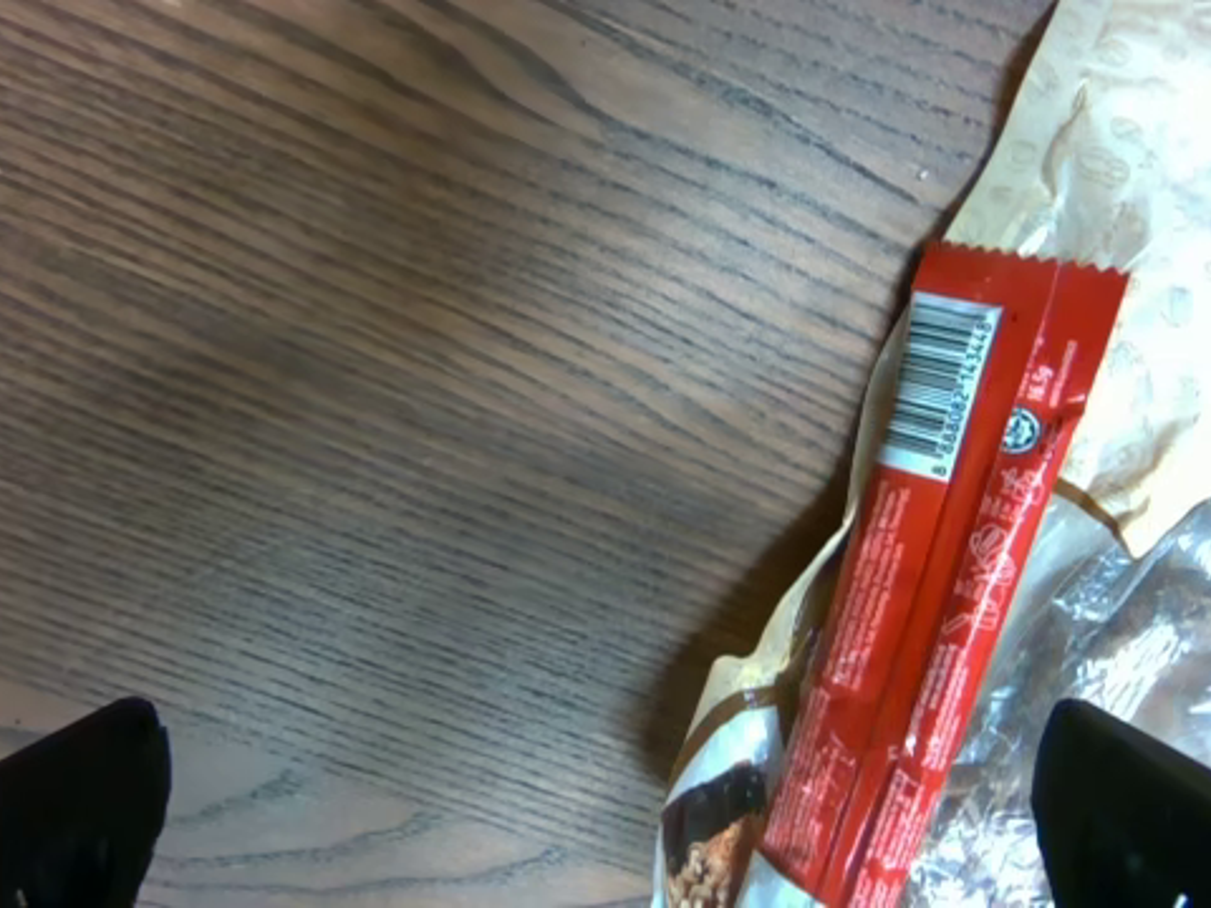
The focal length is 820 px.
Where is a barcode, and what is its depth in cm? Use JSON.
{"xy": [949, 324], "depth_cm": 14.9}
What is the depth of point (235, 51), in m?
0.142
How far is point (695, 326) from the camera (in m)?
0.158
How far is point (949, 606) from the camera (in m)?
0.147
